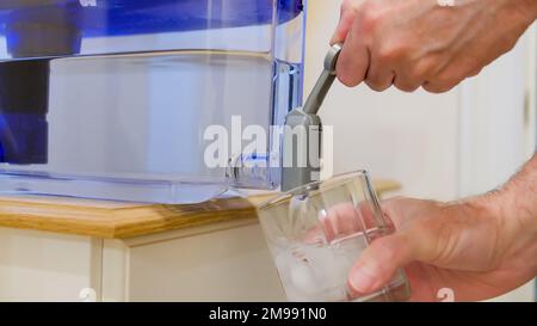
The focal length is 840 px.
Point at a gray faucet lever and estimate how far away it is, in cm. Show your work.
Position in the image: (323, 81)
Edge pixels: (309, 114), (339, 44)
Span in pixels = √((339 − 309)² + (114 − 44)²) = 76 px
Real span ≈ 5.3 cm
Depth = focal length × real span ÷ span in pixels = 840 × 5.3 ÷ 76 = 58.6 cm
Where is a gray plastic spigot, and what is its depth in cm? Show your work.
Position in the image: (307, 131)
Edge pixels: (288, 190), (333, 45)
Span in pixels = √((333 − 288)² + (190 − 45)²) = 152 px
Real span ≈ 10.7 cm
Depth = focal length × real span ÷ span in pixels = 840 × 10.7 ÷ 152 = 59.1 cm
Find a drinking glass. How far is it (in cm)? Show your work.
Position in the image: (327, 238)
Edge pixels: (289, 191), (376, 300)
Span in pixels = √((376 − 289)² + (300 − 191)²) = 139 px
Real span ≈ 9.0 cm
Depth = focal length × real span ÷ span in pixels = 840 × 9.0 ÷ 139 = 54.4 cm
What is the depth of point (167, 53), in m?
0.605
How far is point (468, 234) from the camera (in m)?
0.573
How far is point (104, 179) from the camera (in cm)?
61.8
